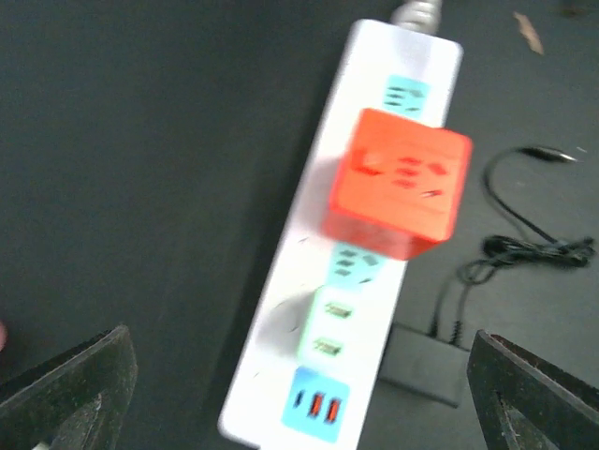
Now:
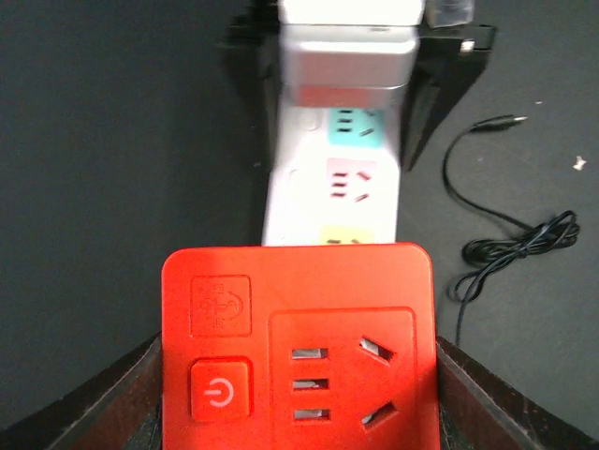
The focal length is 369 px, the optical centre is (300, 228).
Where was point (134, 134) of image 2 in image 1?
[216, 84]
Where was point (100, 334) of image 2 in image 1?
[137, 249]
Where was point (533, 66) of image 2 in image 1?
[582, 118]
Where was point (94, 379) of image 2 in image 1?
on the gripper
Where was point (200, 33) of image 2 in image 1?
[297, 16]
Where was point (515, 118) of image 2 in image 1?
[561, 154]
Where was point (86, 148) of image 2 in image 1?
[170, 84]
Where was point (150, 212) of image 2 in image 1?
[213, 153]
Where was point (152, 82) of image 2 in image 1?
[244, 45]
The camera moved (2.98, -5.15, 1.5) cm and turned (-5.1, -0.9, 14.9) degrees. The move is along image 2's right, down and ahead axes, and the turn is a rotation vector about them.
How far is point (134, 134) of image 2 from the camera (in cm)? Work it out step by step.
Same point in image 1: (216, 84)
Lens distortion: small
Without the rotation = (216, 84) rotated by (5.1, 0.9, -14.9) degrees = (179, 73)
Parallax in y = 73 - 134 = -61 px
Pixels from centre = 73 - 228 = -155 px
Depth = (focal length * move down - pixels from centre * move ahead) / parallax = (369 * (-5.15) - (-155) * 1.5) / (-61) = (-1900.35 - (-232.5)) / (-61) = -1667.85 / (-61) = 27.3 cm
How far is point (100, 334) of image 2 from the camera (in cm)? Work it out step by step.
Same point in image 1: (137, 249)
Lens distortion: small
Without the rotation = (137, 249) rotated by (5.1, 0.9, -14.9) degrees = (151, 256)
Parallax in y = 256 - 334 = -78 px
Pixels from centre = 256 - 228 = 28 px
Depth = (focal length * move down - pixels from centre * move ahead) / parallax = (369 * (-5.15) - 28 * 1.5) / (-78) = (-1900.35 - 42) / (-78) = -1942.35 / (-78) = 24.9 cm
